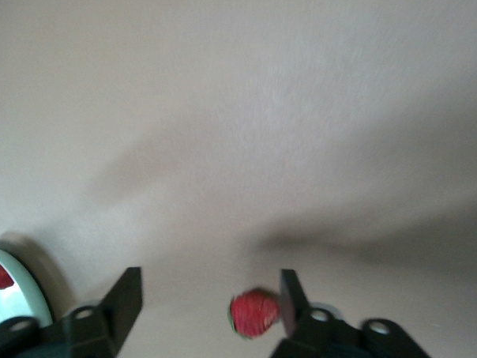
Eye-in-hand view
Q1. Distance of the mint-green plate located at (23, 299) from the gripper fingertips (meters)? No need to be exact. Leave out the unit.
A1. 0.32

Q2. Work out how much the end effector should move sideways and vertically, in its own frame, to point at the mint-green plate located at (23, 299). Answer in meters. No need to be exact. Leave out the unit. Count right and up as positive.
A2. -0.24, -0.12

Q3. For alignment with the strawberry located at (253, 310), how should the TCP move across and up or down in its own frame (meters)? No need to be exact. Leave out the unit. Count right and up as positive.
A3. 0.02, -0.04

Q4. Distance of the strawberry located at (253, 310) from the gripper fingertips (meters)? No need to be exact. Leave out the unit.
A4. 0.06

